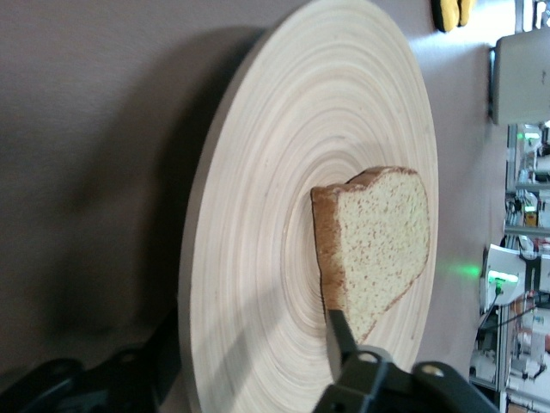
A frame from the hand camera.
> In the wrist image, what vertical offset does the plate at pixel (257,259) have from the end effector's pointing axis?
1.5 inches up
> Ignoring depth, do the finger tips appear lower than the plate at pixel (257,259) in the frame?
yes
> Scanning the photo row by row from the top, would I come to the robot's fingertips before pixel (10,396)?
yes
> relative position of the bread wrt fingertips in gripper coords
3.5 inches right, then 1.3 inches up, then 3.7 inches forward
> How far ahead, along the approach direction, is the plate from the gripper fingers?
~0.3 inches
